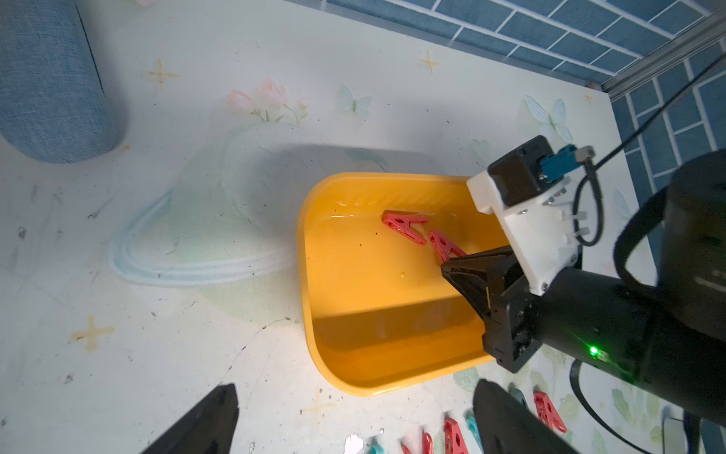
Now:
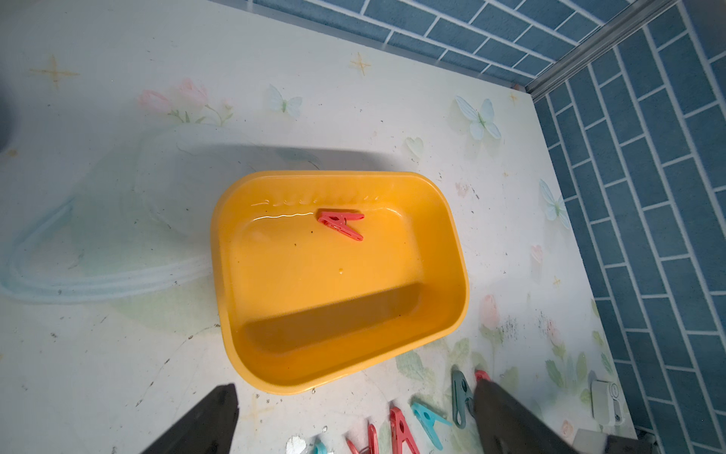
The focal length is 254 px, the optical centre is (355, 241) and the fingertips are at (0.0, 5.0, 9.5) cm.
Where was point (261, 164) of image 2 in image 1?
[332, 164]
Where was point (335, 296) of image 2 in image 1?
[397, 299]
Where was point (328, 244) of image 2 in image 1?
[391, 246]
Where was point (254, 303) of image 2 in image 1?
[322, 300]
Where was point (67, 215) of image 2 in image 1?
[166, 205]
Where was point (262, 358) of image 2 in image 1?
[330, 354]
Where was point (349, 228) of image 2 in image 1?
[413, 231]
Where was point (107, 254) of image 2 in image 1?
[197, 243]
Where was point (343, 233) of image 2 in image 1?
[407, 236]
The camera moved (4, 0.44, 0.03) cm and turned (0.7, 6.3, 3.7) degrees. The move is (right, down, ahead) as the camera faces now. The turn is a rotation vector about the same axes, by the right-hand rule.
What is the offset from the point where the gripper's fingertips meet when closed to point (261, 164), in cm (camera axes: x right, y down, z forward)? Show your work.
Match in image 1: (332, 164)
Lens distortion: small
Corrected for the turn = (332, 164) rotated by (-0.7, -6.3, -3.7) degrees = (299, 169)
Disparity in x = 299 - 261 = 38 px
Pixels from centre = 299 - 355 = -56 px
Depth = (focal length * move right - pixels from centre * move ahead) / disparity = (254 * 4 - (-56) * 0.03) / 38 = (1016 - (-1.68)) / 38 = 1017.68 / 38 = 26.8 cm
Right of the camera ≈ -9.9 cm
Down from the camera ≈ -7.6 cm
Offset = (right, down, depth) - fingertips = (-9.9, -7.6, 26.8) - (0.0, 5.0, 9.5) = (-9.9, -12.6, 17.3) cm
Would the fingertips close on that exact spot? no
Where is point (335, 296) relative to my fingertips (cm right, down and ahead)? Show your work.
Match in image 1: (397, 299)
Lens distortion: small
Corrected for the turn = (397, 299) rotated by (-0.7, -6.3, -3.7) degrees = (373, 300)
Disparity in x = 373 - 335 = 38 px
Pixels from centre = 373 - 355 = 18 px
Depth = (focal length * move right - pixels from centre * move ahead) / disparity = (254 * 4 - 18 * 0.03) / 38 = (1016 - 0.54) / 38 = 1015.46 / 38 = 26.7 cm
Right of the camera ≈ -2.0 cm
Down from the camera ≈ 5.4 cm
Offset = (right, down, depth) - fingertips = (-2.0, 5.4, 26.7) - (0.0, 5.0, 9.5) = (-2.0, 0.4, 17.2) cm
Would the fingertips close on that exact spot? no
